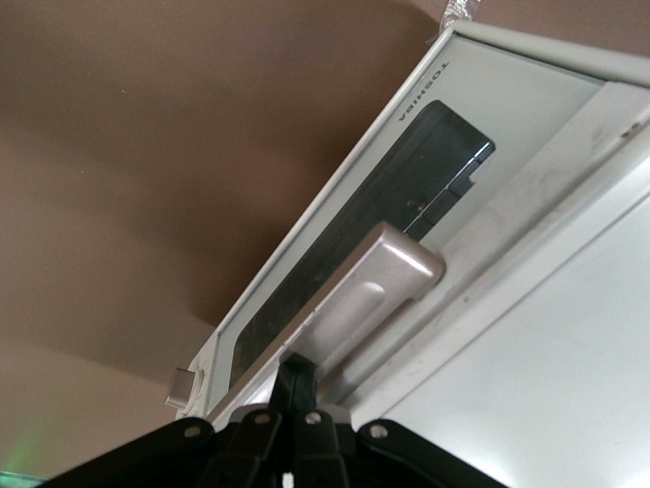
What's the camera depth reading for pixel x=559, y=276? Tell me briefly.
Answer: About 5 inches from the camera.
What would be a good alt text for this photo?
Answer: A black gripper is close to the handle of a pale Toshiba appliance, seen at a steep tilt.
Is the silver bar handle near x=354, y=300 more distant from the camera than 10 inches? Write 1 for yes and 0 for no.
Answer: 0
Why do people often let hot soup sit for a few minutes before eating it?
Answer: They let it cool a little so that it doesn't burn their mouth.
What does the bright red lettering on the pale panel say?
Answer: It says TOSHIBA, but it's dark, not red.
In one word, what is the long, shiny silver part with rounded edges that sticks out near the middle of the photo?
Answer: Handle
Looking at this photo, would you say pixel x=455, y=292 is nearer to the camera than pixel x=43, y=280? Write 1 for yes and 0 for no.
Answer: 1
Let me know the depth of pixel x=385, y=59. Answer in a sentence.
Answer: The depth is 11 inches.
